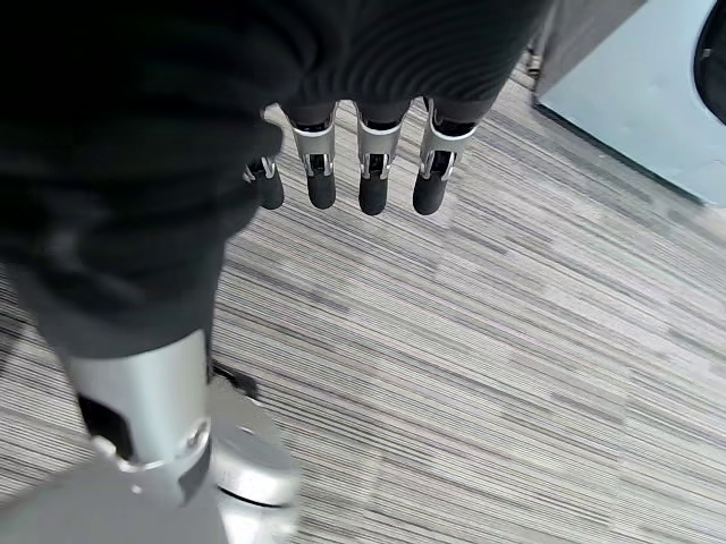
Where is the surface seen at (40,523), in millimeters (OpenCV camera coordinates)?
(-114, 87, 129)

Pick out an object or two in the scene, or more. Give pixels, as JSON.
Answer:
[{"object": "striped floor", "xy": [511, 375]}]

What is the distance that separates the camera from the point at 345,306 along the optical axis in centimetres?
57.3

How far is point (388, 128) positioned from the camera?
142 mm

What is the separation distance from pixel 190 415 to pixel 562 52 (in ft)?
3.025

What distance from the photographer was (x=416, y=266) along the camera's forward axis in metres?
0.621

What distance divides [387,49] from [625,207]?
0.938 meters

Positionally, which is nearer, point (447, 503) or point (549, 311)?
point (447, 503)

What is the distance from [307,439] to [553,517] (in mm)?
440

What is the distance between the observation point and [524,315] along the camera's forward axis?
65.9 cm

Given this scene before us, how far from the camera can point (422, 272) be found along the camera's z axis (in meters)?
0.621

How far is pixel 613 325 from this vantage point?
704mm

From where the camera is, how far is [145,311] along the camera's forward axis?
0.065 metres

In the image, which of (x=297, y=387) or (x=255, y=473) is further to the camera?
(x=297, y=387)

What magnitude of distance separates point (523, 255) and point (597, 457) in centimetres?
38.6

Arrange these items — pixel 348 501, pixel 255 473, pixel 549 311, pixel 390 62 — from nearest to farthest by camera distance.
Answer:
pixel 390 62
pixel 255 473
pixel 348 501
pixel 549 311

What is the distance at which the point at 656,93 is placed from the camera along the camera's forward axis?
63.2 centimetres

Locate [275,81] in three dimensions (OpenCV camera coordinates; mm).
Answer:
(-12, -36, 61)
